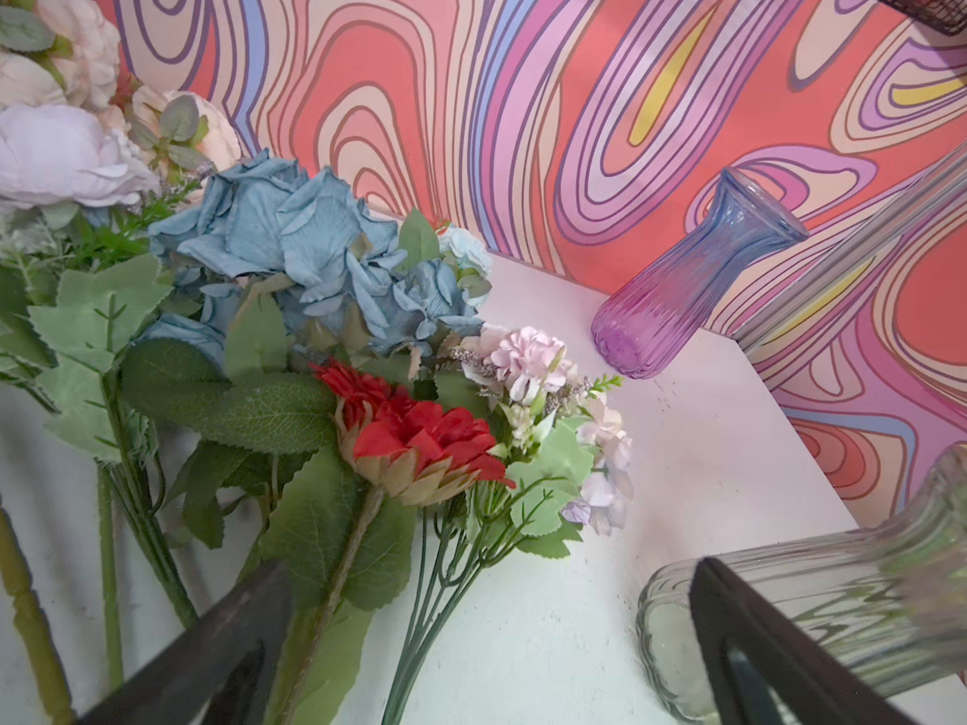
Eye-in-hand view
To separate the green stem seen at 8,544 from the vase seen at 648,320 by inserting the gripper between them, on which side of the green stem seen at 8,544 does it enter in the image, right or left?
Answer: right
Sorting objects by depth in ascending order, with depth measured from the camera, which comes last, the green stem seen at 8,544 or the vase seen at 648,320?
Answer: the vase
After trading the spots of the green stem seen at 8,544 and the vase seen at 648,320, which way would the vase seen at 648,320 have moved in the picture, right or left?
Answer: left
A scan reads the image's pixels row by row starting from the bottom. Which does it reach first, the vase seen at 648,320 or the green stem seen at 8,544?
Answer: the green stem
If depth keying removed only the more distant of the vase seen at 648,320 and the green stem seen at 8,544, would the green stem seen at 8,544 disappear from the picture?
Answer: no
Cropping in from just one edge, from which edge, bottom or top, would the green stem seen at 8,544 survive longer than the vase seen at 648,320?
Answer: top
